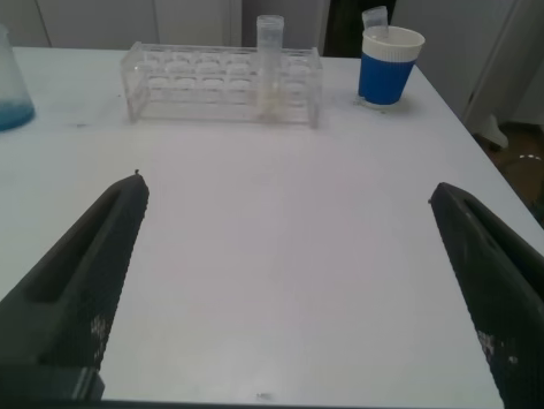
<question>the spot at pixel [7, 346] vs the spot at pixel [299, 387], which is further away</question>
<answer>the spot at pixel [299, 387]</answer>
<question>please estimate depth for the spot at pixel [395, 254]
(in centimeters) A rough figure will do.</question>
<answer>33 centimeters</answer>
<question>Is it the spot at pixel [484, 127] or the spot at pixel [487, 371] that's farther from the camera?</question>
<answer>the spot at pixel [484, 127]</answer>
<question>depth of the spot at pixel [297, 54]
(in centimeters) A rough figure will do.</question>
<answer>49 centimeters</answer>
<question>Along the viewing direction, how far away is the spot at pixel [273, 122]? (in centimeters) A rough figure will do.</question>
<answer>48 centimeters</answer>
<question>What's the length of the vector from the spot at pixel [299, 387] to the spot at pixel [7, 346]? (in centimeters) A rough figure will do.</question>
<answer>21 centimeters</answer>
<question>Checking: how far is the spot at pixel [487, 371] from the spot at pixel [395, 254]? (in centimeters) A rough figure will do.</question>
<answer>11 centimeters</answer>
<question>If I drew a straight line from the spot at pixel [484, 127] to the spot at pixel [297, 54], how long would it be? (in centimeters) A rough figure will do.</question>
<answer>159 centimeters</answer>
